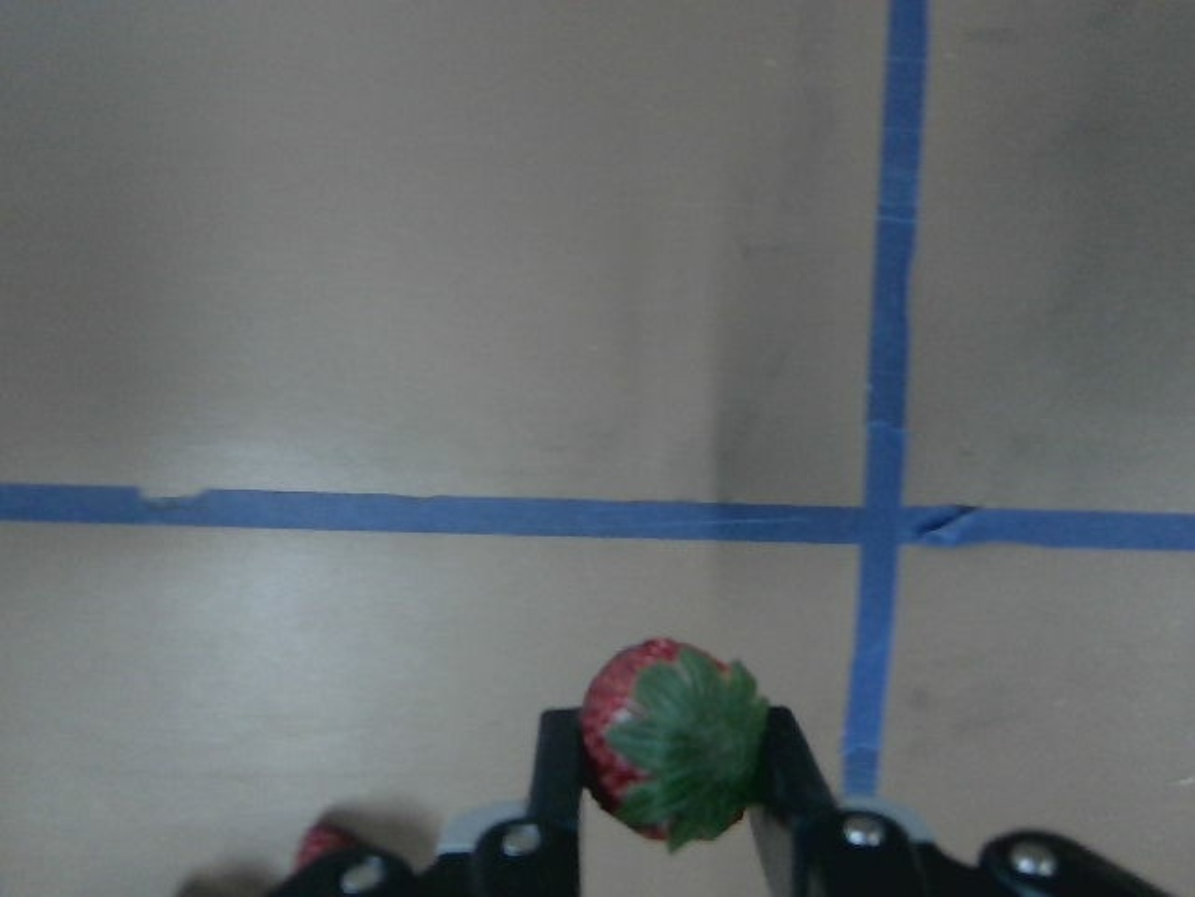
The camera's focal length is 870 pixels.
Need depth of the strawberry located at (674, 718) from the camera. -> 13.7 cm
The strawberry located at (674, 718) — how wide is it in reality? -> 2.9 cm
